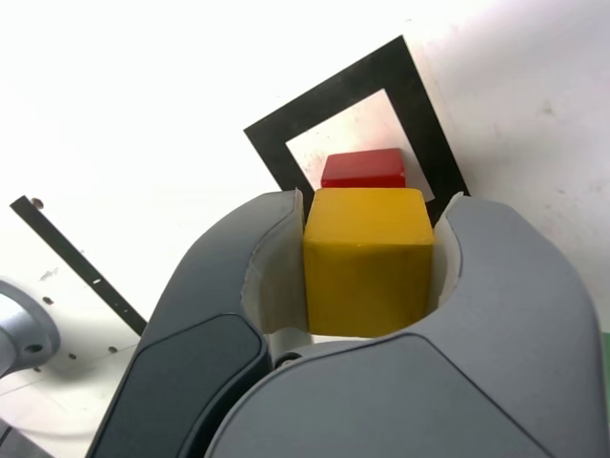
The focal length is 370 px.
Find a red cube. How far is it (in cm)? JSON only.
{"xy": [363, 170], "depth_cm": 18.2}
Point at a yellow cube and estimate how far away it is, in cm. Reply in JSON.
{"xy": [367, 260], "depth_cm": 11.0}
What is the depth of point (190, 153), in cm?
22.8
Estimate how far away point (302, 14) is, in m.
0.18
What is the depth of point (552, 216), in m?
0.21
